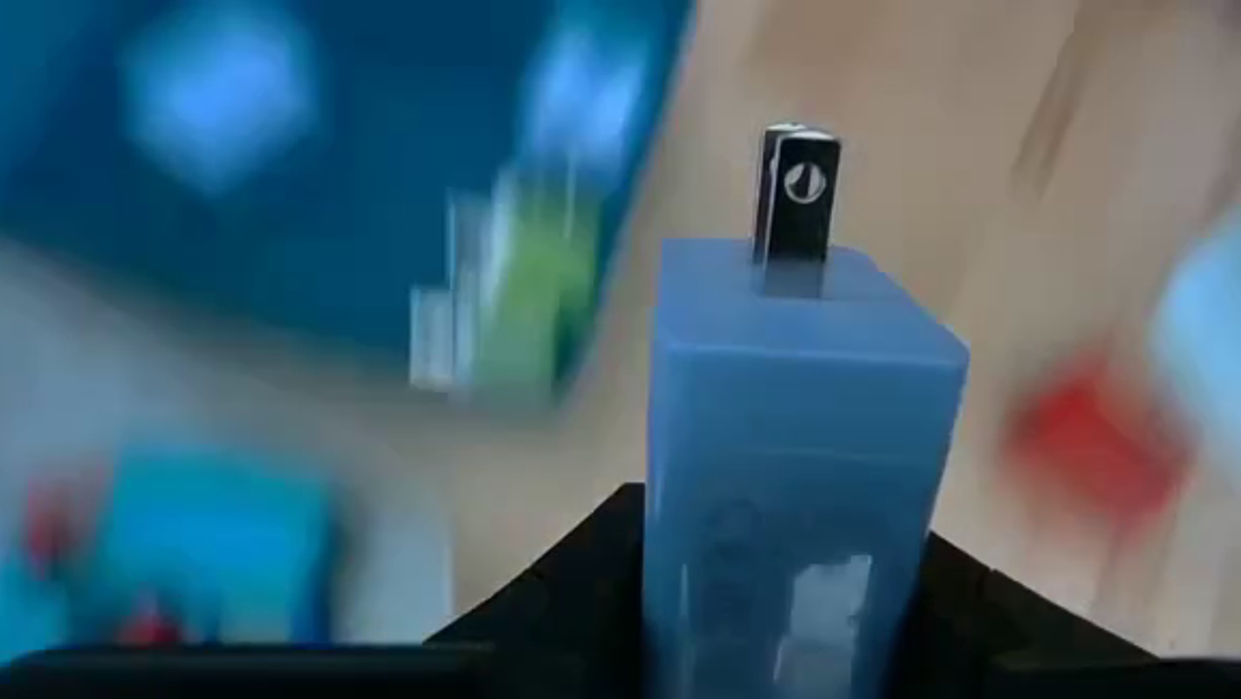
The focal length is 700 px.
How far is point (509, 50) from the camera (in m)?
0.303
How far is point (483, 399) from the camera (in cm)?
26.2
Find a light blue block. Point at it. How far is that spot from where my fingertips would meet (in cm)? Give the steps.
Where the fingertips would meet: at (733, 512), depth ≈ 11.0 cm
Light blue block: at (802, 470), depth ≈ 6.4 cm
Ahead = object depth − fingertip depth = 6.4 − 11.0 = -4.6 cm
Right of the fingertips ≈ 0.2 cm
Down from the fingertips ≈ -1.2 cm
Distance = √(ahead² + right² + down²) = √((-4.6)² + 0.2² + (-1.2)²) = 4.8 cm
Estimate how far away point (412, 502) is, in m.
0.250
